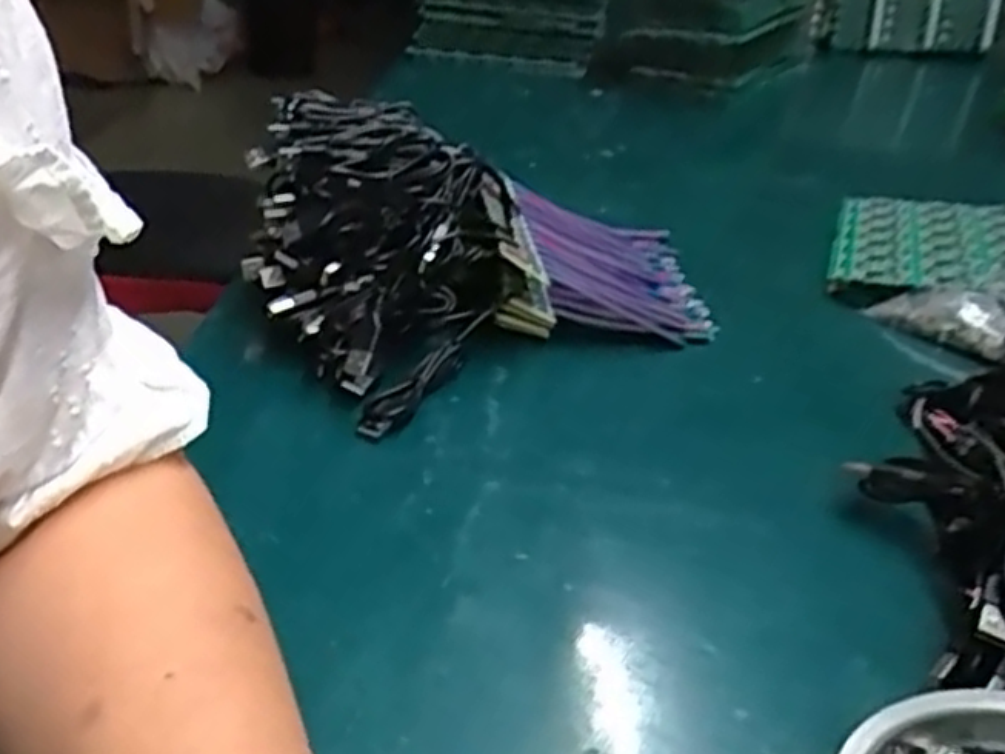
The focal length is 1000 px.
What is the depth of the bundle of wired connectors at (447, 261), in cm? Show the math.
Edge pixels: (241, 270), (684, 273)
True size ≈ 27.0 cm
Size in the image = sqrt((684 - 241)^2 + (273 - 270)^2) = 443 px
Depth = focal length * true size / size in the image = 1000 * 27.0 / 443 = 60.9 cm
